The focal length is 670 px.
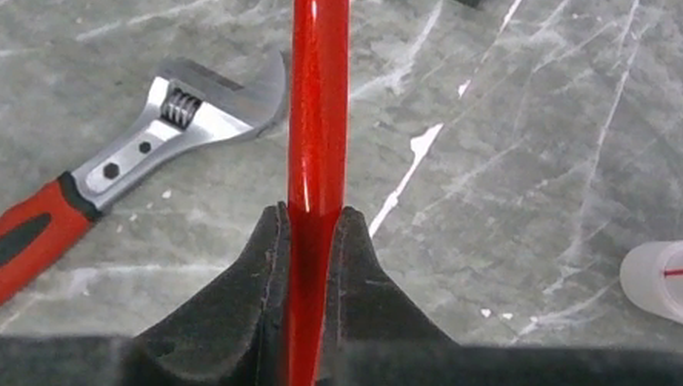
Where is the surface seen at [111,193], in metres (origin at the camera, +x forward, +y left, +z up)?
(0.340, 0.117, 0.001)

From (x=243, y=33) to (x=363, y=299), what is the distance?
0.294m

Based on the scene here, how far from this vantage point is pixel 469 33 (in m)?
0.361

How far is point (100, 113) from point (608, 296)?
0.281 metres

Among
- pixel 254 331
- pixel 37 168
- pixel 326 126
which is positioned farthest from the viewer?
pixel 37 168

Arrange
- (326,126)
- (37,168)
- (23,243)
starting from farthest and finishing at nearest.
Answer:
(37,168) > (23,243) > (326,126)

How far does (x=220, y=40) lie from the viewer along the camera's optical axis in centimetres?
36.2

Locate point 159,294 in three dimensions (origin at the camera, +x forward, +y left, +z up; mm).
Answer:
(344, 92, -51)

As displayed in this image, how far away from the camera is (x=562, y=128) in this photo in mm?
353

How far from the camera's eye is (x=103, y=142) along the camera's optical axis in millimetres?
355

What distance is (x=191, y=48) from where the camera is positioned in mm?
362

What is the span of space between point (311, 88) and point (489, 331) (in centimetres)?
23.2

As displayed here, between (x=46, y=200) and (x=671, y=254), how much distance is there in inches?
11.61

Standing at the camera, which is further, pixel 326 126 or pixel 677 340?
pixel 677 340

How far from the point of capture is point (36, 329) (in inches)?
13.48

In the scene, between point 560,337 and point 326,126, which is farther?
point 560,337

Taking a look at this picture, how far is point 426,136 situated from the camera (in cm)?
35.3

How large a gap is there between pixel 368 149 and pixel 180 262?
11.3 centimetres

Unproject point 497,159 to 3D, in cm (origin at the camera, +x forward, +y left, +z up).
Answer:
(35.1, -8.2, 1.8)

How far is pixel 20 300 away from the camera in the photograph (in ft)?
1.129

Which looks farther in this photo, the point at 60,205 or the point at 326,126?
the point at 60,205

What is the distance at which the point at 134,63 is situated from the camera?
361mm

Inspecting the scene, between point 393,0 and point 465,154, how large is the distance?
3.73 inches
